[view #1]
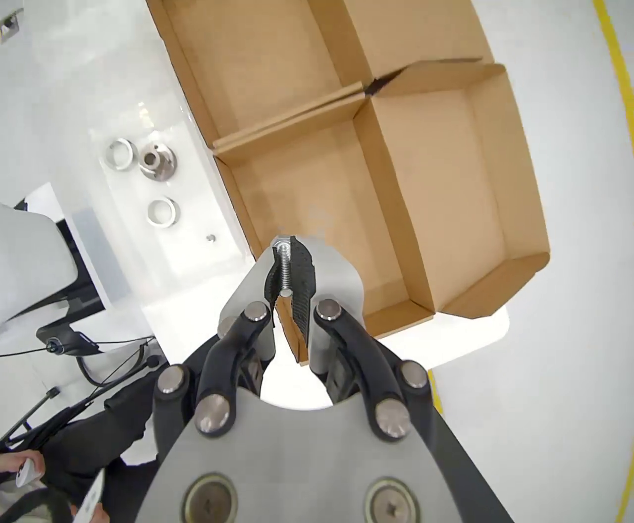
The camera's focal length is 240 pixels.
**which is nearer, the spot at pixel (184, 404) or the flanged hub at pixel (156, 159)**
The spot at pixel (184, 404).

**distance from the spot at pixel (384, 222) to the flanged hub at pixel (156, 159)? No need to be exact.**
Estimated: 0.35 meters.

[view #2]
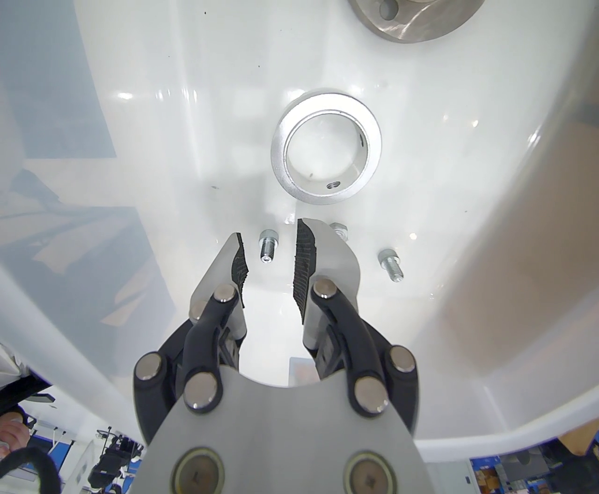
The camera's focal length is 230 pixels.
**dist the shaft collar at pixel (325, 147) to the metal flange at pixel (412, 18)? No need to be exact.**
~0.06 meters

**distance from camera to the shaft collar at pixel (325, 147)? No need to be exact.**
It's about 0.11 meters away.

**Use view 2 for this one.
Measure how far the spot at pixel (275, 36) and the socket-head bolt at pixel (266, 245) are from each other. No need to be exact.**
0.10 meters

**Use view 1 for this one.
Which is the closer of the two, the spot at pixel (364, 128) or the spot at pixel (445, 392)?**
The spot at pixel (364, 128), it seems.

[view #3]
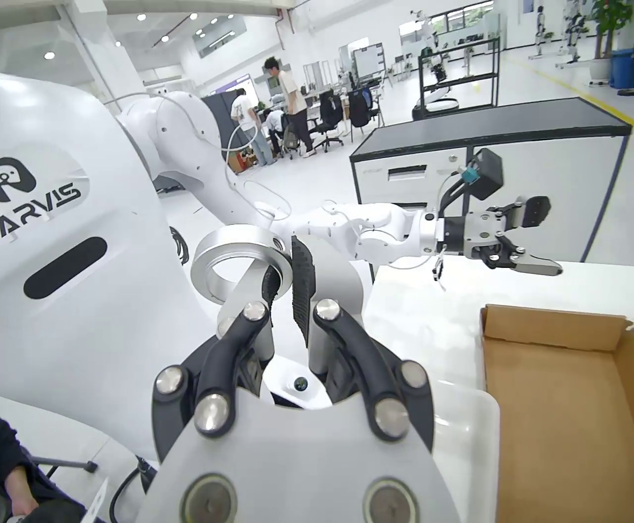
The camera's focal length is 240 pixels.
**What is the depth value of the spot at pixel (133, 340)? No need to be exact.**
Maybe 0.26 meters.

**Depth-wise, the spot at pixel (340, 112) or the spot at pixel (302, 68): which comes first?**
The spot at pixel (340, 112) sits closer.

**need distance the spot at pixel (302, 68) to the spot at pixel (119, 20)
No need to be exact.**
About 3.86 meters apart.

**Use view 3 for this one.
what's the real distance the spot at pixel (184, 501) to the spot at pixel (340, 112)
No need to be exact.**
I'd say 4.58 meters.

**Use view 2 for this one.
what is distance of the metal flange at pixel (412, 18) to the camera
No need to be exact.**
I'd estimate 0.07 meters.

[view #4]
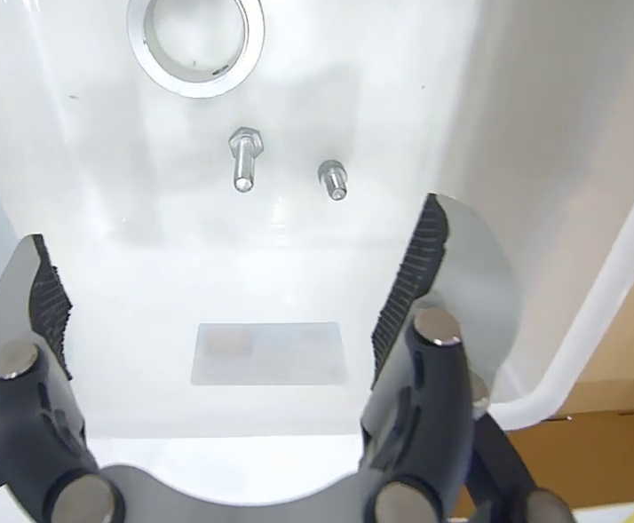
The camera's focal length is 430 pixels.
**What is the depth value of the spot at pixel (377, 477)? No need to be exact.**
0.07 meters or so.

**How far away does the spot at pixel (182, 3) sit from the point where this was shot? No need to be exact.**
I'd say 0.15 meters.

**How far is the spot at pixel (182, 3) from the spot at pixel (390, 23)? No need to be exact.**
It's about 0.08 meters.

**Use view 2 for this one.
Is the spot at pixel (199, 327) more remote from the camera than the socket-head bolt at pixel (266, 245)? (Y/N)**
N

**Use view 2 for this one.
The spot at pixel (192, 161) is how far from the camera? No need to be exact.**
The camera is 0.12 meters from the spot at pixel (192, 161).

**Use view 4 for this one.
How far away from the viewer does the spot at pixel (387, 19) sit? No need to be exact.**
It's roughly 0.16 meters from the lens.

